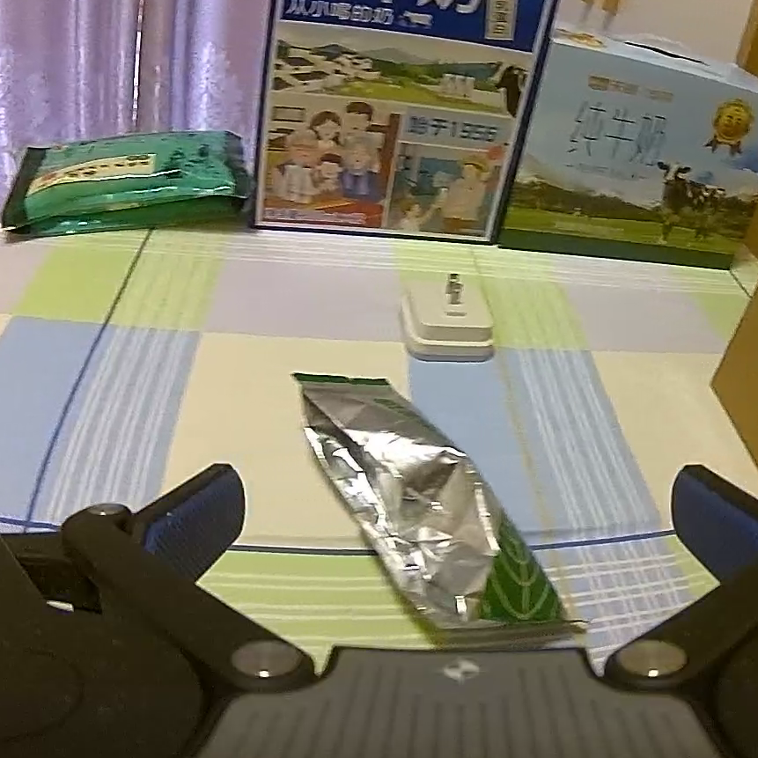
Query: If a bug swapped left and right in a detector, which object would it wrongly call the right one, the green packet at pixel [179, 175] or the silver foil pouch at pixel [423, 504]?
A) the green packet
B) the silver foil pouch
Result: A
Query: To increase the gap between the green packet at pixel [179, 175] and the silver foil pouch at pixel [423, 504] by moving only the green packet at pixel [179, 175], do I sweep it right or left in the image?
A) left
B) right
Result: A
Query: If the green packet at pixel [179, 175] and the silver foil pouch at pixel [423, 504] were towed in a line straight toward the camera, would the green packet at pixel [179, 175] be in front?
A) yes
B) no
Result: B
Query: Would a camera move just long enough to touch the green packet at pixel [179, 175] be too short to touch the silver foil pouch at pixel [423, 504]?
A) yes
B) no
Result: B
